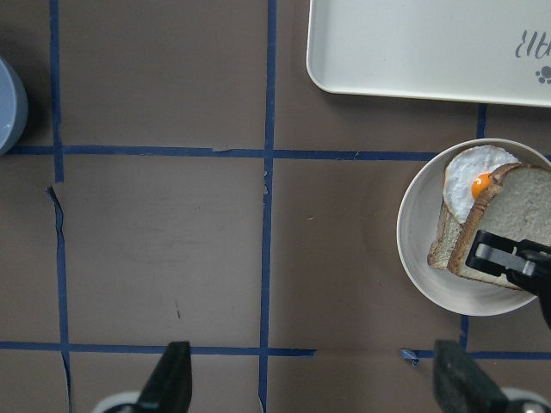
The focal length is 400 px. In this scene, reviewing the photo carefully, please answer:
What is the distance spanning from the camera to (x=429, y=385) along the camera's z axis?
1.615 feet

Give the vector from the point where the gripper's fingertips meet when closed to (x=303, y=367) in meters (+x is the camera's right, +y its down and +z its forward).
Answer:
(0.018, 0.141, 0.330)

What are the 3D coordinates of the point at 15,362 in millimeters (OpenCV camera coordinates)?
(-327, 195, 491)

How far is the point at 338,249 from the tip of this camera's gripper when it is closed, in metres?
0.32

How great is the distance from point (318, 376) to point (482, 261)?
0.938 ft

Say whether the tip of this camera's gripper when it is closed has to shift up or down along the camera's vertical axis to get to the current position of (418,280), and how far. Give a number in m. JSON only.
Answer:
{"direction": "down", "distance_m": 0.026}

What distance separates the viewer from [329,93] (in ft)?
1.48

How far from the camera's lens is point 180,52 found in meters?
0.45

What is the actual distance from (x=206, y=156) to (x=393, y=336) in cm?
31.3

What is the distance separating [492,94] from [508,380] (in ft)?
1.15

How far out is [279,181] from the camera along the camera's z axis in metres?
0.46

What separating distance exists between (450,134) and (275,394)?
0.38m

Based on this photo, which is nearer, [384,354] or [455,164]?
[455,164]

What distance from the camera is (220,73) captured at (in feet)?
1.47

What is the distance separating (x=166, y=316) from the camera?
19.01 inches

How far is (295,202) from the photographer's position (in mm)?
466

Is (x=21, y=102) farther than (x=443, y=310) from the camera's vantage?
No

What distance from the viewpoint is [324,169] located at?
46.1 cm

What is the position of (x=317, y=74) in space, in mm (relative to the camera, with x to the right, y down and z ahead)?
(42, -147, 446)

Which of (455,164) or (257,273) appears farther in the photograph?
(257,273)

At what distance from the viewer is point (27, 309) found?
0.48 m

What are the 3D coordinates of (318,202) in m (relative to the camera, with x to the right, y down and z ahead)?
(0.045, -0.004, 0.466)

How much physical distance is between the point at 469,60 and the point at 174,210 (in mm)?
377

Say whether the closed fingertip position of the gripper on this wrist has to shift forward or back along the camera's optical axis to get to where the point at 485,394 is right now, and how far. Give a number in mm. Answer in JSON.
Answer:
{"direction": "back", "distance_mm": 50}

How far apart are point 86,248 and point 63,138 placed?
0.430ft
